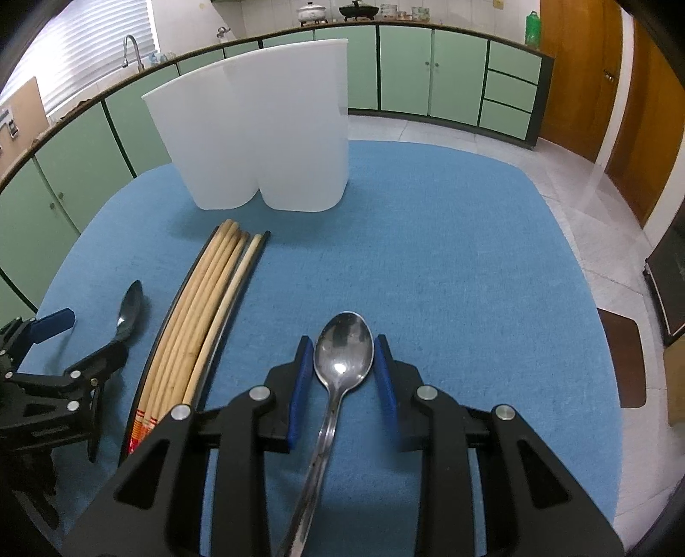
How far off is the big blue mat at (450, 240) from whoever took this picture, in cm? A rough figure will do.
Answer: 17
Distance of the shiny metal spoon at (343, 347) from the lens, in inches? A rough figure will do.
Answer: 5
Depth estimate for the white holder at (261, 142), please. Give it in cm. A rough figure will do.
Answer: 16
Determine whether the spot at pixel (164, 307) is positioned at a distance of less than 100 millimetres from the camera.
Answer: No.
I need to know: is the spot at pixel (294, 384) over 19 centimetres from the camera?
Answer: No.
